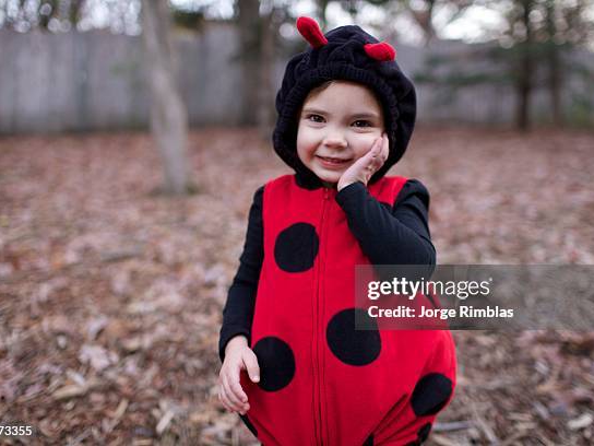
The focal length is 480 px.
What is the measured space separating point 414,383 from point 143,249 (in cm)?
317

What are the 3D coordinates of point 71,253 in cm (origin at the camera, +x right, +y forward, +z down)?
(-186, 396, 25)

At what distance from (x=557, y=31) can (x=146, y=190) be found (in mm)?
7995

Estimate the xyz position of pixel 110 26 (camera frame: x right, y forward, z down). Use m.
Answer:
(-4.06, 10.48, -4.28)

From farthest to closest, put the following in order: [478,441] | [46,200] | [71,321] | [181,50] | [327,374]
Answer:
[181,50], [46,200], [71,321], [478,441], [327,374]

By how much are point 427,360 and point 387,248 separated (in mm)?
411

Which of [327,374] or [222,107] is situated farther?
[222,107]

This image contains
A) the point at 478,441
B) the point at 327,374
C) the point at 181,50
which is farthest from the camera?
the point at 181,50

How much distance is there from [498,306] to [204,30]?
10.5m

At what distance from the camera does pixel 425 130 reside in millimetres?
11076

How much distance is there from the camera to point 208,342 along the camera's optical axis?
2945mm

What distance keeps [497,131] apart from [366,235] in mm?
10263

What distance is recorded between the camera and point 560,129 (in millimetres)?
10103

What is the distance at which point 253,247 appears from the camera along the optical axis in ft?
5.24

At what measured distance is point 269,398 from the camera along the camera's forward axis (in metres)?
1.42

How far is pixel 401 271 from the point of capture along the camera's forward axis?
1.34 m

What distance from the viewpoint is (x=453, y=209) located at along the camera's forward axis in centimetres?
507

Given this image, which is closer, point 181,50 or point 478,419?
point 478,419

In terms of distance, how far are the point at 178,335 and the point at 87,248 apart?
1.59m

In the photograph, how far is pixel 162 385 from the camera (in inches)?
102

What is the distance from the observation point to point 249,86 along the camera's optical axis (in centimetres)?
1105

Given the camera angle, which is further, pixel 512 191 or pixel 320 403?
pixel 512 191

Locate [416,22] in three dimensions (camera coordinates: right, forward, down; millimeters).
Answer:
(5590, 22510, -9365)
